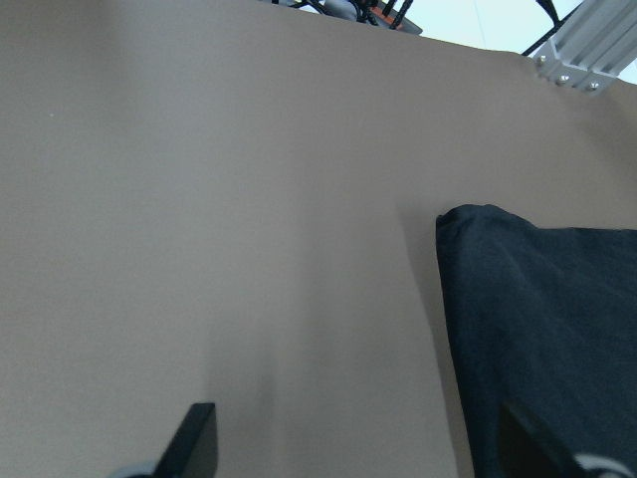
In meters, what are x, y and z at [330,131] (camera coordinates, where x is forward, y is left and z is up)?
(0.282, -0.008, 0.067)

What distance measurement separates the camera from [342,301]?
0.783ft

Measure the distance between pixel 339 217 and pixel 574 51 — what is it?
226 mm

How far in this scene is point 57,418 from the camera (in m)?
0.182

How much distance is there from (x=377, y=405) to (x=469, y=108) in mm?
217

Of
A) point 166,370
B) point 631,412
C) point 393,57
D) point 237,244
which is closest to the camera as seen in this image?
point 166,370

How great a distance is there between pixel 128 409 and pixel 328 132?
0.603 ft

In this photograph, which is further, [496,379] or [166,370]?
[496,379]

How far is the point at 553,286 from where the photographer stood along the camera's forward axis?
283mm

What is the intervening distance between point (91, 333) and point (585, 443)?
0.828ft

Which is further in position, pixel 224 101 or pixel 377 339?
pixel 224 101

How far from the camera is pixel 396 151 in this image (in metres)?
0.292

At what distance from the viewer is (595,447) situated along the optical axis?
0.243 meters

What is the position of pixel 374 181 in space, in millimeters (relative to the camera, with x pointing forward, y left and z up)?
(277, -34, 36)

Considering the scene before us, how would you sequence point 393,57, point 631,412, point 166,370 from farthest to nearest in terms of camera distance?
point 393,57 → point 631,412 → point 166,370

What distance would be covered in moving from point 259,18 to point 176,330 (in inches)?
8.35

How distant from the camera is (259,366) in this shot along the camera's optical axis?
0.212m

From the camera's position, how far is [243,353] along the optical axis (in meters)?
0.213

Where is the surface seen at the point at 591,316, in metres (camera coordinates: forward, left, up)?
(0.284, -0.168, -0.046)

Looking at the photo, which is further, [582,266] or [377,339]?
[582,266]

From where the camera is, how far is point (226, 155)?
25.4 centimetres

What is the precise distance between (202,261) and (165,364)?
0.051 metres

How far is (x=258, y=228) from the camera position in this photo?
242 mm
